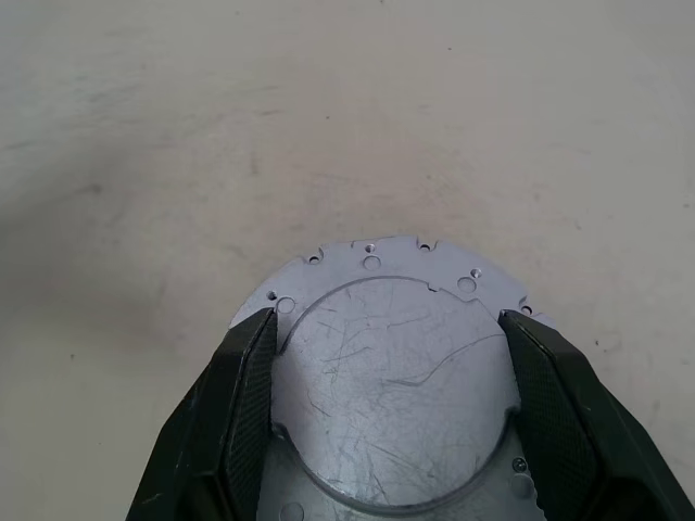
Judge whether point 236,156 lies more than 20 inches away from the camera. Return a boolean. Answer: false
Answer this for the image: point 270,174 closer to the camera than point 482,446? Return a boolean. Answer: false
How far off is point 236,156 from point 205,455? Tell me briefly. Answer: About 6.1 inches, straight-line.
